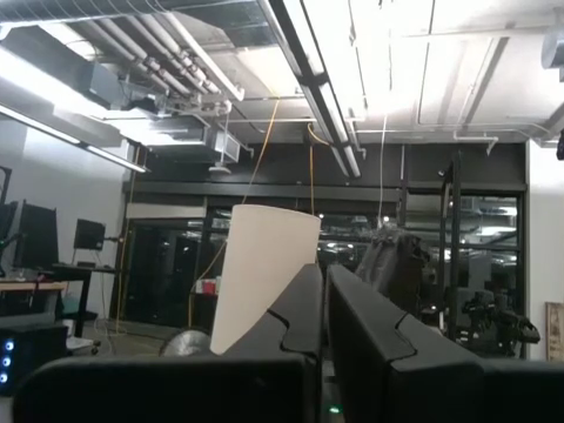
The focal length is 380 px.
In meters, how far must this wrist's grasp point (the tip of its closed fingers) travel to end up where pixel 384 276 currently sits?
0.410

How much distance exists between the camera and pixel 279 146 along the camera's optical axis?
5.045 metres

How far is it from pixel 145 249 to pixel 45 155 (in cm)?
160.9

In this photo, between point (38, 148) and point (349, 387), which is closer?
point (349, 387)

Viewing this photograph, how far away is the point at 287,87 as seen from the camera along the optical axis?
3.854m

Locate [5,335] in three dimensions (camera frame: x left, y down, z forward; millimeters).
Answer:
(2063, 926, 2898)

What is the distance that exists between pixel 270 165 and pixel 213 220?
3.425ft

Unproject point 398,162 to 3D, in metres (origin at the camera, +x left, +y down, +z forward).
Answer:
(-1.442, -0.600, 4.628)

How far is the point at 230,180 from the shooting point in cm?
509.5

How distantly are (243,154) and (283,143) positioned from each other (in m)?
0.551

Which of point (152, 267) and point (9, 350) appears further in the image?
point (152, 267)

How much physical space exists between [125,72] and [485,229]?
13.740 feet

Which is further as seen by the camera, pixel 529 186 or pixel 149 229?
pixel 149 229

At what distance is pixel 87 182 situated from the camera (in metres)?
4.744

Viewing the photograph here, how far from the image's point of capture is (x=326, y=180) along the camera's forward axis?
4.829 metres

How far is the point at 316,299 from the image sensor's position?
0.080 metres

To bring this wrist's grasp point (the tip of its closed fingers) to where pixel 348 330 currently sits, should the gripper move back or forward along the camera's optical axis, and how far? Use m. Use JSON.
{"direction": "back", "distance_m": 0.032}

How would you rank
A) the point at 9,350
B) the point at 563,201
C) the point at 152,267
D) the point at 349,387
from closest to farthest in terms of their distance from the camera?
the point at 349,387
the point at 9,350
the point at 563,201
the point at 152,267

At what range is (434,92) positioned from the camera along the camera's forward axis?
138.94 inches

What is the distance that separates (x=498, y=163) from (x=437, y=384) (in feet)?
16.164

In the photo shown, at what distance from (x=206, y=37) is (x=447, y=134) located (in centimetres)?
276.3

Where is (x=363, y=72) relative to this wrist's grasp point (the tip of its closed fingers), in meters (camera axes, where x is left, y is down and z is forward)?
(-0.700, -1.236, 3.186)

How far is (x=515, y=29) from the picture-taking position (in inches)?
101.14

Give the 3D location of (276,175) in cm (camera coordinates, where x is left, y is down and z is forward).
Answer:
(6.3, -46.6, 497.9)

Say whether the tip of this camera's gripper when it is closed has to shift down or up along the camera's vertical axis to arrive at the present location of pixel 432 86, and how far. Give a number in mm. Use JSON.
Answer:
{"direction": "up", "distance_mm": 1176}

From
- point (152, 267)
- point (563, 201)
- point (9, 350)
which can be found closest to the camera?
point (9, 350)

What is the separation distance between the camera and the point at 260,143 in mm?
5091
